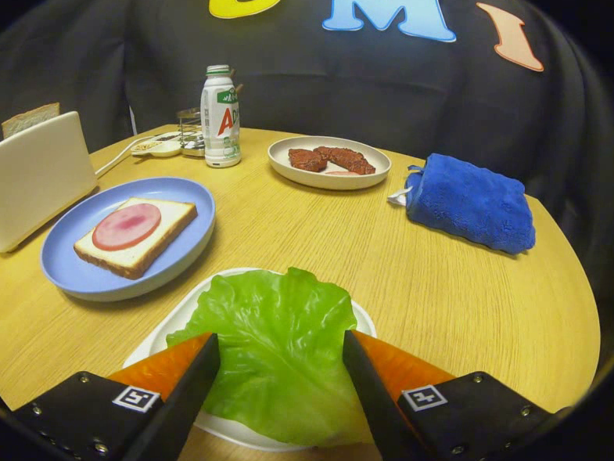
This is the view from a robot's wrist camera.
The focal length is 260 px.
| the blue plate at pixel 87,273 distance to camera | 7.2 inches |
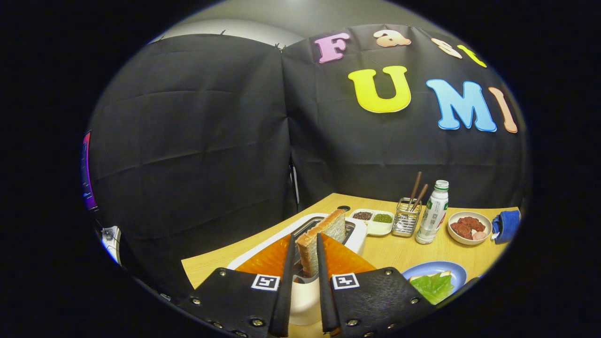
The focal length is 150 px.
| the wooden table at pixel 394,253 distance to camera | 11.8 inches |
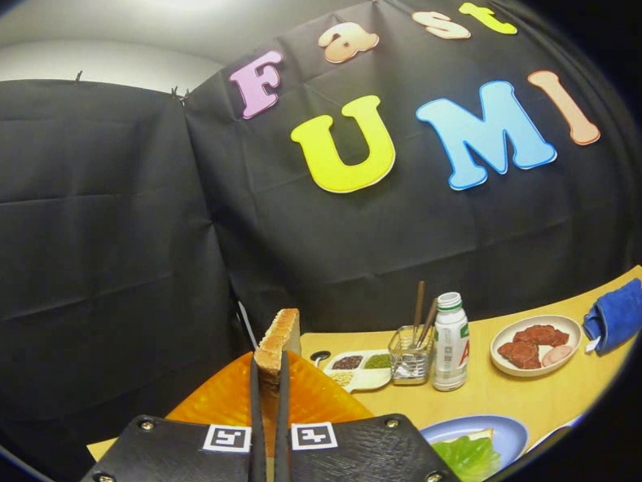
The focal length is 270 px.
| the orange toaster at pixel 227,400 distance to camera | 3.3 inches |
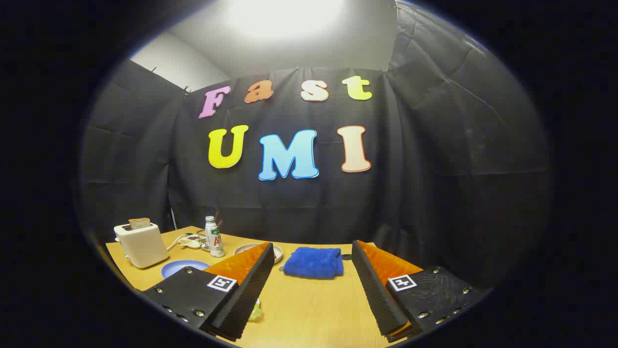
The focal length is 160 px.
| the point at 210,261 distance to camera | 18.6 inches |
